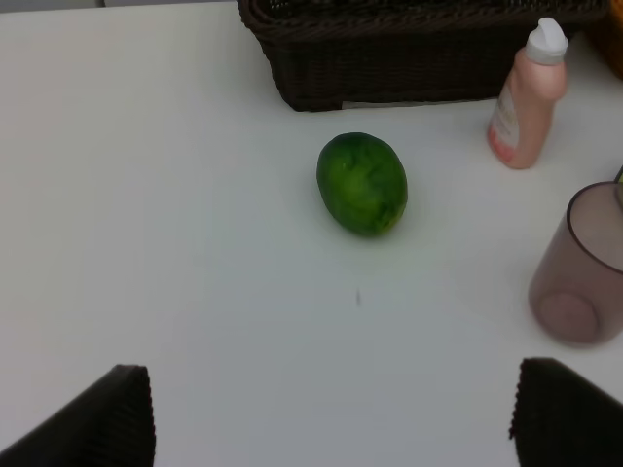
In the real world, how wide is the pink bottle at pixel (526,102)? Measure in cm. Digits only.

4.1

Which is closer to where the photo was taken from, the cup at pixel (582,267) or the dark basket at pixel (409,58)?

cup

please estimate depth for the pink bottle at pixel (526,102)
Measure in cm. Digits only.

44.2

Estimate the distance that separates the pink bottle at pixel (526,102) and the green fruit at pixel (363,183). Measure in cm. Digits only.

13.9

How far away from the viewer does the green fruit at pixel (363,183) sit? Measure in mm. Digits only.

420

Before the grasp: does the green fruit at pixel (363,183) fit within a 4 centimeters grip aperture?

no

